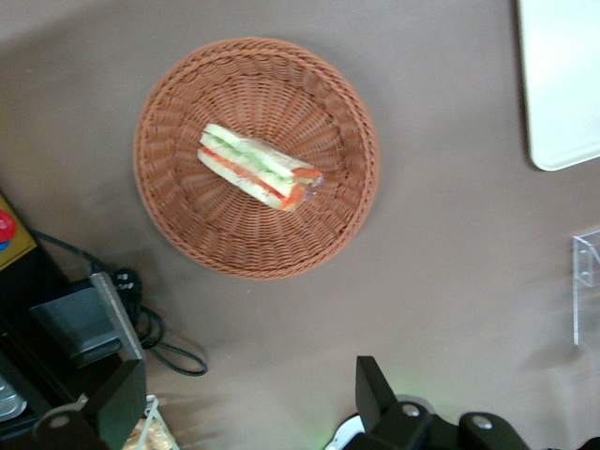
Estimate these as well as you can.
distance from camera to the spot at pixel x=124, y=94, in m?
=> 0.454 m
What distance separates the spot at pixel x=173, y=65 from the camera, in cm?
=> 40.0 cm
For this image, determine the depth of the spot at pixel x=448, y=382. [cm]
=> 64.9 cm
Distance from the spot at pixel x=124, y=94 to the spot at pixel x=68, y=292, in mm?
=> 267 mm
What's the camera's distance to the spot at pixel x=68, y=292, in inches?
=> 18.7 in
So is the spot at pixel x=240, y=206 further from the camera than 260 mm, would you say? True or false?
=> True
